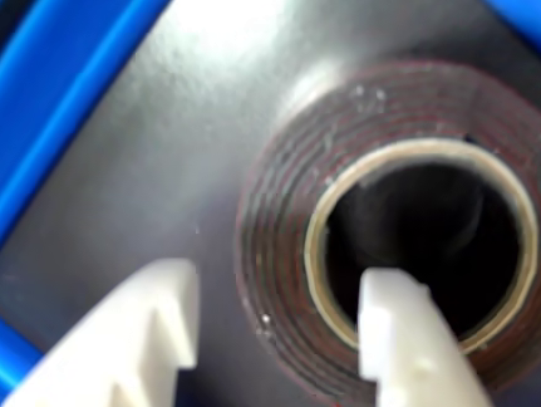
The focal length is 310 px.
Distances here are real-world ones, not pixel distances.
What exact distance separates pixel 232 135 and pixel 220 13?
0.157 ft

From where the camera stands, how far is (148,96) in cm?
14.2

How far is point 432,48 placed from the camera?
0.118 meters

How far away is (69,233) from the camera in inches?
6.32

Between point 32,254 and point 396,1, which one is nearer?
point 396,1

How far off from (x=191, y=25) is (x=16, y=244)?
135 millimetres

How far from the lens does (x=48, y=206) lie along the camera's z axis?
0.525ft

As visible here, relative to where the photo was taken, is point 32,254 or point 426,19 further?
point 32,254

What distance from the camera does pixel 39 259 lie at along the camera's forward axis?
6.54 inches

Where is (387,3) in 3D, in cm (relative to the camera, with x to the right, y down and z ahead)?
(4.6, -7.8, 11.8)

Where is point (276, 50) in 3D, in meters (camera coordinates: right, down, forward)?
(0.003, -0.062, 0.129)

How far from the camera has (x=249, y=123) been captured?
13.7 cm

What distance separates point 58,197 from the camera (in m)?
0.159

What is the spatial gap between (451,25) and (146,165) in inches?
5.53

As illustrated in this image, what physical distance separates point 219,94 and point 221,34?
0.077ft

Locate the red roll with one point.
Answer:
(280,251)

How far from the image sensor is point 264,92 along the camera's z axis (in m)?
0.133
